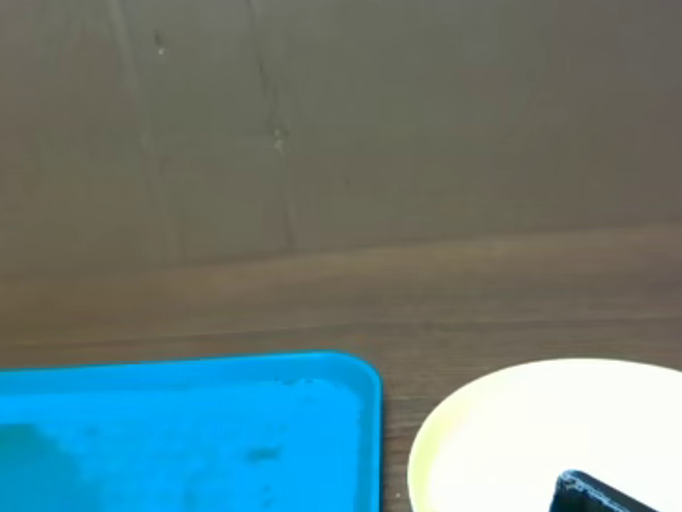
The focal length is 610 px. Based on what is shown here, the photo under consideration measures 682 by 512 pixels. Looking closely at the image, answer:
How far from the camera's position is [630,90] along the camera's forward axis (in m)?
0.567

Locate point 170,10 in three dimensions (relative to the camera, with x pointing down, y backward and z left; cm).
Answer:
(-24.0, -58.2, 16.6)

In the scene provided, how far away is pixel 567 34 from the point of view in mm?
555

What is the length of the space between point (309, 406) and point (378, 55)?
1.112ft

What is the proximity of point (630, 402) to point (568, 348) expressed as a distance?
0.291 ft

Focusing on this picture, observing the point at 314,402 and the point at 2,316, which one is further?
the point at 2,316

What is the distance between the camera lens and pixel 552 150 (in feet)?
1.951

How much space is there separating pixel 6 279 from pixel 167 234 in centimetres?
24.1

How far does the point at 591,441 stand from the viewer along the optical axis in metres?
0.343

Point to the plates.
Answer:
(615, 469)

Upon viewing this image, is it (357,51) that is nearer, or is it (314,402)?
(314,402)

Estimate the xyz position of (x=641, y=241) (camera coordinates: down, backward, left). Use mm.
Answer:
(-11, -568, -258)

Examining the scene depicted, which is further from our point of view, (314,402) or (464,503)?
(314,402)

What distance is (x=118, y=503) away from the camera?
0.341 m

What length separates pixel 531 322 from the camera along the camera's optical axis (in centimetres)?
47.3

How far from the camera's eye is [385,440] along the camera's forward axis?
1.229ft

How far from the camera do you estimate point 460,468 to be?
329 millimetres

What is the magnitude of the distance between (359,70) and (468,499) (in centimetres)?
40.6
